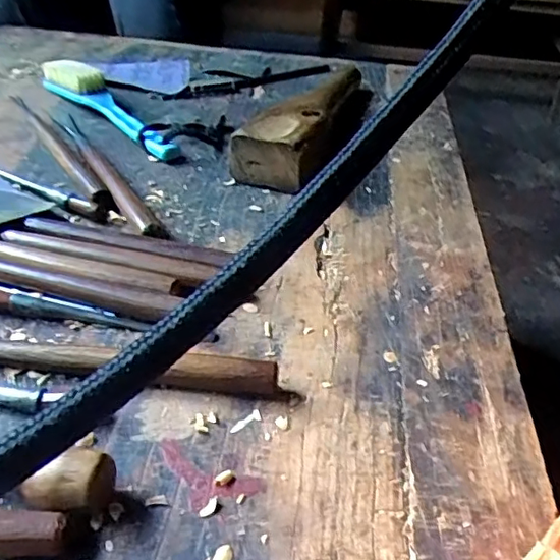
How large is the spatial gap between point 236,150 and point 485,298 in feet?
0.769

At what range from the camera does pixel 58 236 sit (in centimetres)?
41.8

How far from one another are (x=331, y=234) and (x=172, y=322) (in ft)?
0.526

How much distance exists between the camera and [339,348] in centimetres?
36.1

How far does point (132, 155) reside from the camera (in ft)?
1.802

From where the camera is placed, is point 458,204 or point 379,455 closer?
point 379,455

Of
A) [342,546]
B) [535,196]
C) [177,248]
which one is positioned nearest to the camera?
[342,546]

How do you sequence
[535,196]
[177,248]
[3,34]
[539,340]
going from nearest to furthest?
[177,248]
[3,34]
[539,340]
[535,196]

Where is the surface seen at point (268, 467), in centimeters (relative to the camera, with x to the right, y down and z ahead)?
(-0.6, 9.2, 29.1)

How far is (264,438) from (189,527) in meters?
0.059

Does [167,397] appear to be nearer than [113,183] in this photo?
Yes

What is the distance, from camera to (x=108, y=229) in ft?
1.447

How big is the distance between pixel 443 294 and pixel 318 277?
0.287ft

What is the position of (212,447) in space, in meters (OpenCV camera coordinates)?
(-0.034, 0.084, 0.300)

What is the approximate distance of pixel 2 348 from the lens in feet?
1.094

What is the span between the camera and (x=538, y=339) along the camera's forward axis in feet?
3.710

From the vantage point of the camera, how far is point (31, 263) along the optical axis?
1.295 feet

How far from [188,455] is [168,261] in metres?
0.146

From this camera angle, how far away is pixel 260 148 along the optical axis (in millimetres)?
495

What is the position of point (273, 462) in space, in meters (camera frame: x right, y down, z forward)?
(-0.003, 0.090, 0.294)

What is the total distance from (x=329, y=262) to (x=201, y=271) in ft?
0.321

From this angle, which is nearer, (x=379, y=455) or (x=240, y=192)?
(x=379, y=455)

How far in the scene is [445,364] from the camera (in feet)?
1.174
